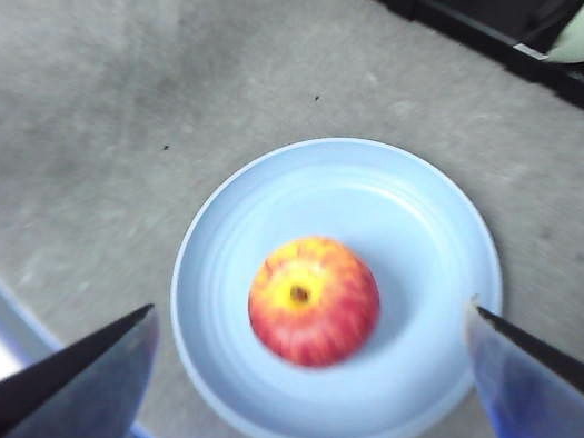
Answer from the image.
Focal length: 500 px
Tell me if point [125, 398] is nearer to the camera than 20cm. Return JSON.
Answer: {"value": true}
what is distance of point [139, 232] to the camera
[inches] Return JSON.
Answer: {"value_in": 14.5}
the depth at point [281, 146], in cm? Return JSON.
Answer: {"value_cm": 37.6}
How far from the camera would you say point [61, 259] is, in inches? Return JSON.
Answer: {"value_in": 14.5}
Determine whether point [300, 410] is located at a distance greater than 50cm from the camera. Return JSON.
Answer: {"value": false}
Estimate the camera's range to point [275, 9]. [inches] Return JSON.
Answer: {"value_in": 16.8}
